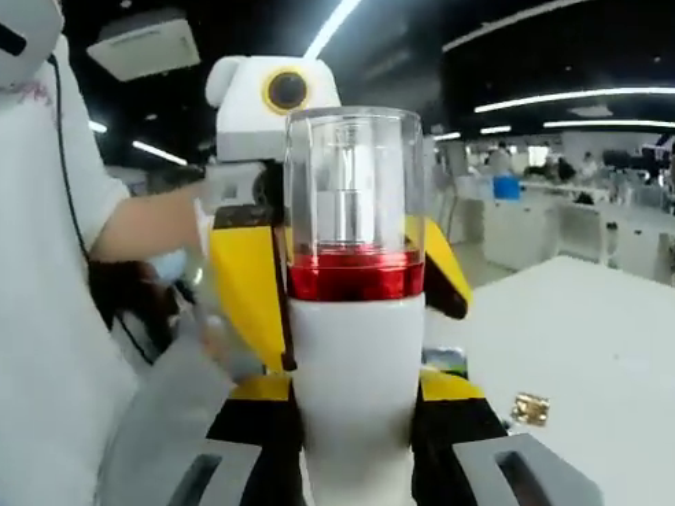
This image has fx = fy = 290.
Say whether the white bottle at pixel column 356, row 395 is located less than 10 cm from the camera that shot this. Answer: yes
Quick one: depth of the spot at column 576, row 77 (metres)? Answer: The spot at column 576, row 77 sits about 2.600 m away.
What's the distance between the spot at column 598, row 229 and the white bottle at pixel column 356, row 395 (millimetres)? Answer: My estimate is 2055 mm.
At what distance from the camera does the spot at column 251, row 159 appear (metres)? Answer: That's 0.158 m.
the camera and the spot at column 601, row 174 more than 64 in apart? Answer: yes
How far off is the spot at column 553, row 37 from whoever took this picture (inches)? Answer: It's 78.4 in away.
